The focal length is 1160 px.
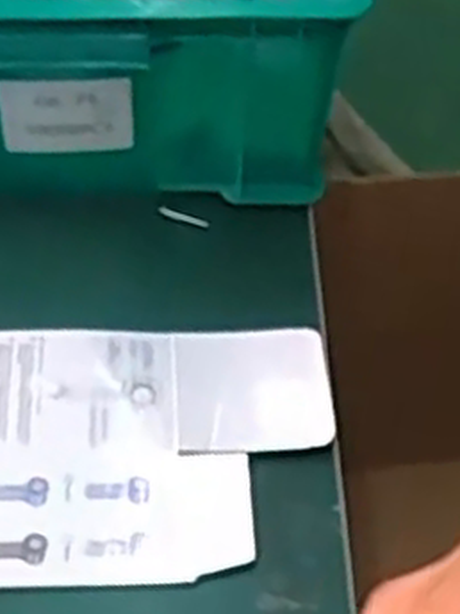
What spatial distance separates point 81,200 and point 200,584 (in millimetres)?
275

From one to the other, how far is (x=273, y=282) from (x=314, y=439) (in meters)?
0.169

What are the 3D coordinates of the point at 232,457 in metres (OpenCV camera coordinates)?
(0.001, 0.082, 0.644)

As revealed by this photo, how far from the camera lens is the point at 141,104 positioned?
0.698 m

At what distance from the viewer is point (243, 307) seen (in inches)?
31.82

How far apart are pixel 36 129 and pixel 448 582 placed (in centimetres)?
56.0

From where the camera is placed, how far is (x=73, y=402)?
0.658m

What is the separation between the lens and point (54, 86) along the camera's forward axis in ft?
2.230

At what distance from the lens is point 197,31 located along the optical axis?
629 millimetres

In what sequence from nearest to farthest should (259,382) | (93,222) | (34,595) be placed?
(34,595) < (259,382) < (93,222)

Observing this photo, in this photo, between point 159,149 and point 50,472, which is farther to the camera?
point 159,149

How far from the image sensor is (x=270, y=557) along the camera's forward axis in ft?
2.012

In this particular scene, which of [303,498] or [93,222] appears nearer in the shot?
[303,498]

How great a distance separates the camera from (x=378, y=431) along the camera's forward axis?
1.465 m

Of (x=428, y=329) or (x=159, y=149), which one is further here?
(x=428, y=329)

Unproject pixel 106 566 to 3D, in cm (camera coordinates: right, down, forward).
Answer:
(-6.5, 13.4, 61.1)

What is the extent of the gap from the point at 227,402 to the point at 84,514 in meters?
0.104

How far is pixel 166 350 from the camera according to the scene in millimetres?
690

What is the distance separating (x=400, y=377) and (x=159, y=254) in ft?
2.227

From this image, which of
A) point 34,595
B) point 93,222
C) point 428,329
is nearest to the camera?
point 34,595

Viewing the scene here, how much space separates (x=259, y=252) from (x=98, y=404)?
18.4 centimetres

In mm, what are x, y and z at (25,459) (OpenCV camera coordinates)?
(-112, 83, 636)

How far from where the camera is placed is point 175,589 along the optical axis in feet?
1.993
